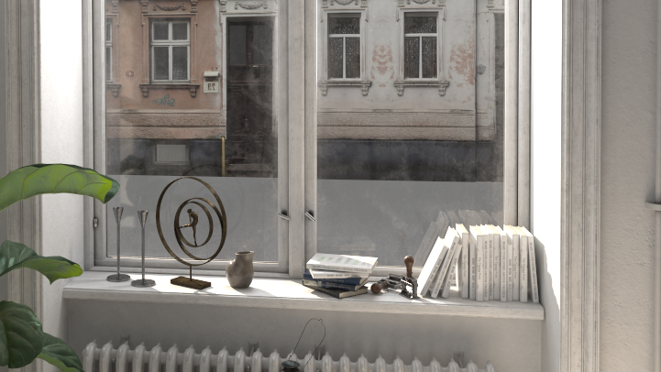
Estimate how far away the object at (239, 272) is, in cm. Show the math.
Edge pixels: (239, 251), (239, 289)
Physical span ≈ 14.7 cm
Span in the image = 289 − 251 = 38 px
Focal length ≈ 810 px
Distance from the camera = focal length × physical span ÷ span in the image = 810 × 14.7 ÷ 38 = 313.3 cm
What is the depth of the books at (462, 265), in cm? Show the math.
Edge pixels: (461, 223), (465, 298)
Physical span ≈ 28.1 cm
Span in the image = √((465 − 461)² + (298 − 223)²) = 75 px
Distance from the camera = focal length × physical span ÷ span in the image = 810 × 28.1 ÷ 75 = 303.5 cm
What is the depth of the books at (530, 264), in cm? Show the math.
Edge pixels: (524, 227), (531, 301)
Physical span ≈ 27.4 cm
Span in the image = √((531 − 524)² + (301 − 227)²) = 74 px
Distance from the camera = focal length × physical span ÷ span in the image = 810 × 27.4 ÷ 74 = 299.9 cm
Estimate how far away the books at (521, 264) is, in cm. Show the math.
Edge pixels: (519, 227), (526, 301)
Physical span ≈ 27.7 cm
Span in the image = √((526 − 519)² + (301 − 227)²) = 74 px
Distance from the camera = focal length × physical span ÷ span in the image = 810 × 27.7 ÷ 74 = 303.2 cm
